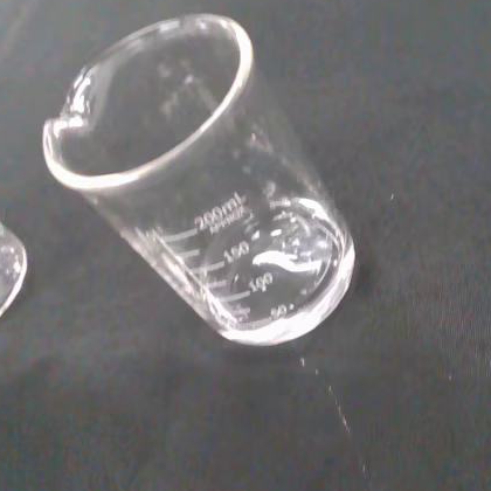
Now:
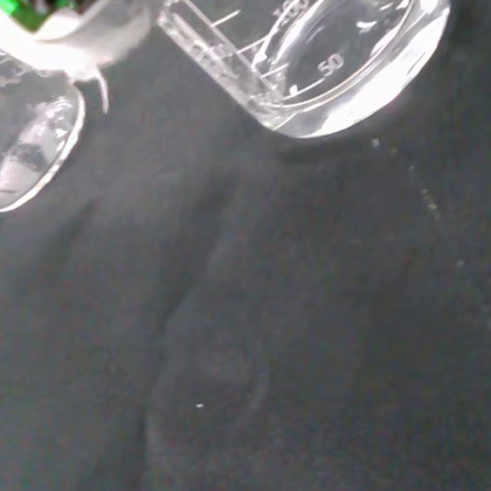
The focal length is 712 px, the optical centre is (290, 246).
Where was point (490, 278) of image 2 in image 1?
[384, 485]
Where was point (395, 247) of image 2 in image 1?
[319, 450]
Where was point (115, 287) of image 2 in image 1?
[76, 444]
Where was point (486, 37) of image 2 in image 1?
[379, 297]
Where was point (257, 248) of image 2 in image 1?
[209, 431]
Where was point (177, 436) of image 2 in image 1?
out of view
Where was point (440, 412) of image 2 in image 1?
out of view
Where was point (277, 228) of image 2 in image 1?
[225, 417]
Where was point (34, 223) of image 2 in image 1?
out of view
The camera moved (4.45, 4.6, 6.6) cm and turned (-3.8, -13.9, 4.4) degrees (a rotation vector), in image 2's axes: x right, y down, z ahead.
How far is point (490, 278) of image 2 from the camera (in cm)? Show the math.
In image 1: (384, 485)
Lens distortion: small
Without the rotation = (384, 485) rotated by (3.8, 13.9, -4.4) degrees = (583, 432)
Disparity in y = 432 − 278 = 154 px
Pixels from centre = 432 − 246 = 186 px
Depth = (focal length × move down − pixels from centre × move ahead) ÷ disparity = (712 × 4.6 − 186 × 6.6) ÷ 154 = (3275.2 − 1227.6) ÷ 154 = 2047.6 ÷ 154 = 13.3 cm
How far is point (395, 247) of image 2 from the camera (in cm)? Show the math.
In image 1: (319, 450)
Lens distortion: small
Without the rotation = (319, 450) rotated by (3.8, 13.9, -4.4) degrees = (510, 398)
Disparity in y = 398 − 247 = 151 px
Pixels from centre = 398 − 246 = 152 px
Depth = (focal length × move down − pixels from centre × move ahead) ÷ disparity = (712 × 4.6 − 152 × 6.6) ÷ 151 = (3275.2 − 1003.2) ÷ 151 = 2272 ÷ 151 = 15.0 cm
